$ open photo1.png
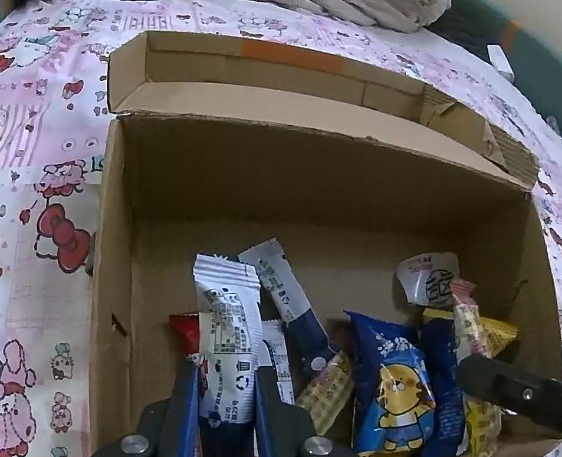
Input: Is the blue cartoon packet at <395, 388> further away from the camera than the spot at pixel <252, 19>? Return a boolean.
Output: false
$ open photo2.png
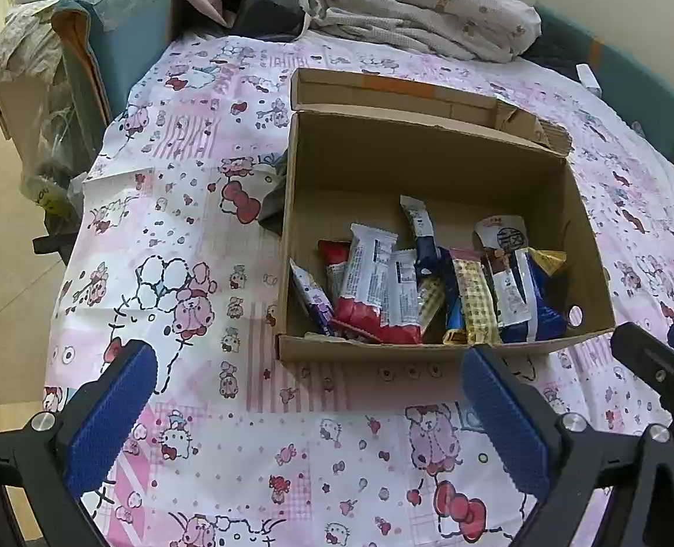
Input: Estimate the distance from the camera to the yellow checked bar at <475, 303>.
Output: around 11.2 inches
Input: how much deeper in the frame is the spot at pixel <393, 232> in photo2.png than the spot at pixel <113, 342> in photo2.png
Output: around 3.5 inches
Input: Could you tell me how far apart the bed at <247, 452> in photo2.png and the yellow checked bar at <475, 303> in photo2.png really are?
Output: around 8.4 inches
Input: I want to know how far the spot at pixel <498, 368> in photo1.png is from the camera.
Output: around 5.3 inches
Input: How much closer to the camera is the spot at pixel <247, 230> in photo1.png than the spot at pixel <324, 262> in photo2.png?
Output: 3.1 inches
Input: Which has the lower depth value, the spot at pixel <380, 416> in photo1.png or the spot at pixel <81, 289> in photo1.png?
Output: the spot at pixel <380, 416> in photo1.png
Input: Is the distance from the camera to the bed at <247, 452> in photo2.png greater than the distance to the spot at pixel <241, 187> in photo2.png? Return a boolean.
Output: false
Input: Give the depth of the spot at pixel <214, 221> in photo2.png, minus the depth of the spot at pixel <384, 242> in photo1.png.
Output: 3.0 inches
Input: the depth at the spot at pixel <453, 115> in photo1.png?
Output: around 12.7 inches
